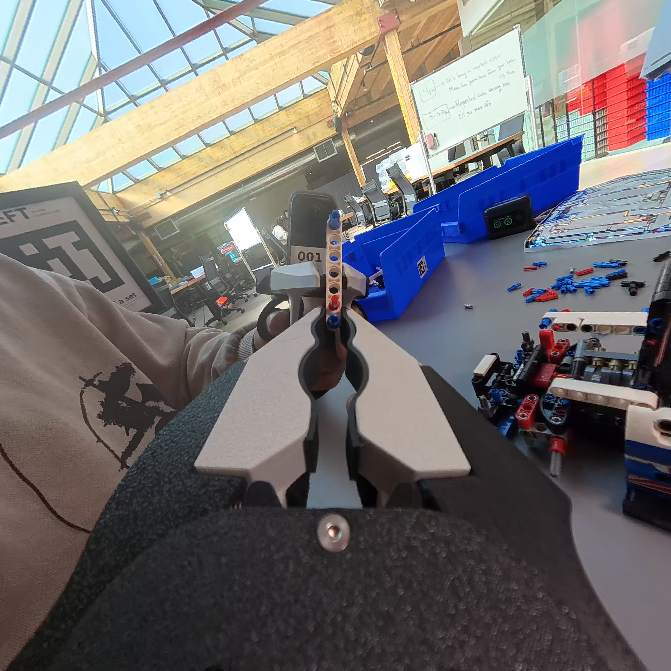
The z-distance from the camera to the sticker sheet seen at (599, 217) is 39 centimeters.
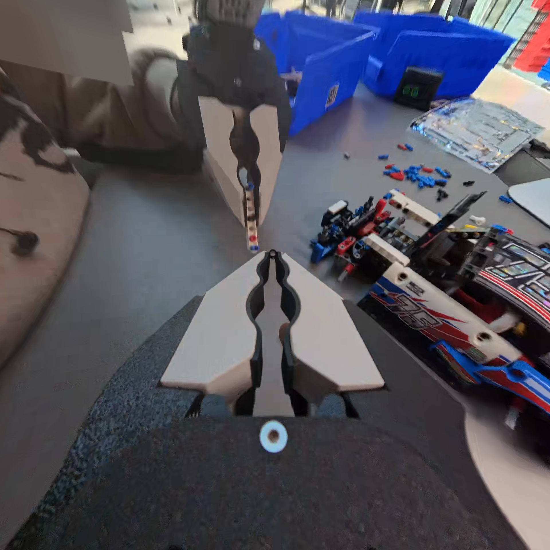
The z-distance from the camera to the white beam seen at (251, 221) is 19 centimeters.
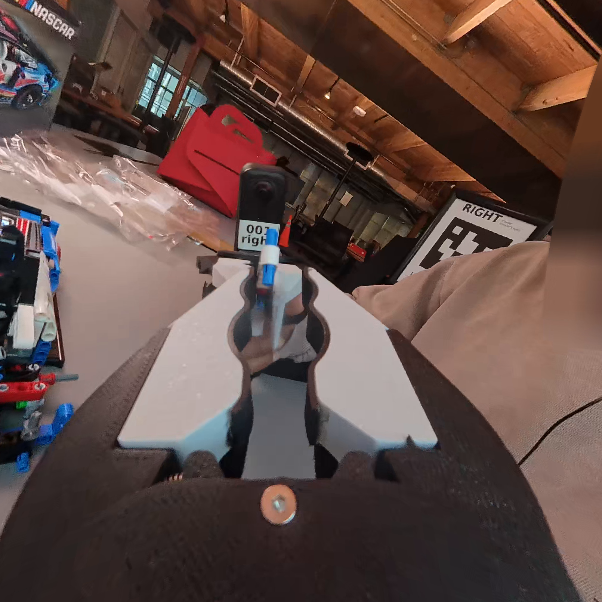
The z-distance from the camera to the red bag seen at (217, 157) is 96 centimeters.
